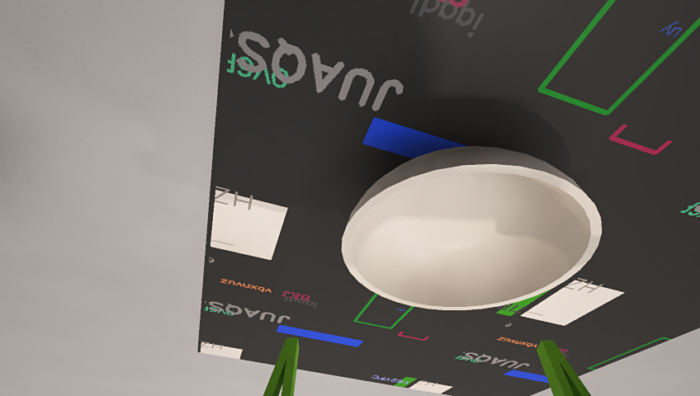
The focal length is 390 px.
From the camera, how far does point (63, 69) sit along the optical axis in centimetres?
12.3

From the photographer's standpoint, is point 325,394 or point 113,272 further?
point 325,394

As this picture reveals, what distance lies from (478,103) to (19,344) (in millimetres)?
397

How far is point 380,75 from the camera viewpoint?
116 millimetres

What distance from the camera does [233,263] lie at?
200 mm

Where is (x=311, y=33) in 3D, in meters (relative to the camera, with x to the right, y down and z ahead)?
(-0.011, -0.046, 0.108)

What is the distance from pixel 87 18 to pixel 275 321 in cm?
19.3

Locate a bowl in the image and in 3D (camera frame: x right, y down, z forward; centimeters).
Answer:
(470, 230), at (5.0, 1.4, 16.2)

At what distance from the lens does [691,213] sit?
152mm

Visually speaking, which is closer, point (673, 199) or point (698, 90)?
point (698, 90)

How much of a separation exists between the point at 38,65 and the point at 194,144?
5.1 cm

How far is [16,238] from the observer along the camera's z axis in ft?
0.65

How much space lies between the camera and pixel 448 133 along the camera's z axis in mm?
130

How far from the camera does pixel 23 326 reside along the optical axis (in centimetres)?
28.8

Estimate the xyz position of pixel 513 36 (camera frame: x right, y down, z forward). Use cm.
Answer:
(4.4, -4.4, 10.5)

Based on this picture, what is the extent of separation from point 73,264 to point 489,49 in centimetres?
23.3

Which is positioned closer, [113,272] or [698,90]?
[698,90]

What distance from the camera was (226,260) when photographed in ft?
0.65
